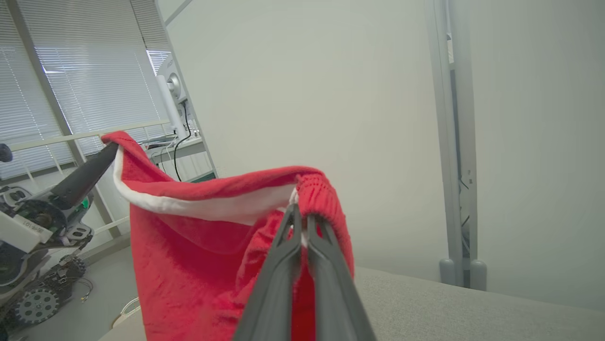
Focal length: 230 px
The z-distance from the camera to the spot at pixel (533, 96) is 45 cm.
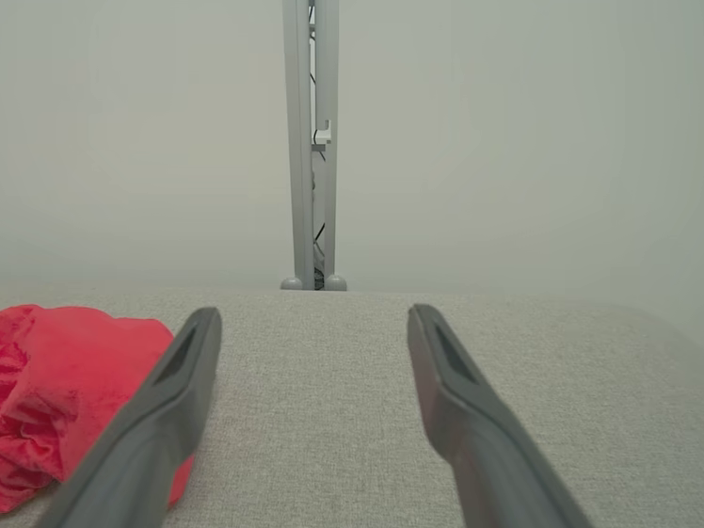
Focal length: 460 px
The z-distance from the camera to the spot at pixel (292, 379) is 35 cm.
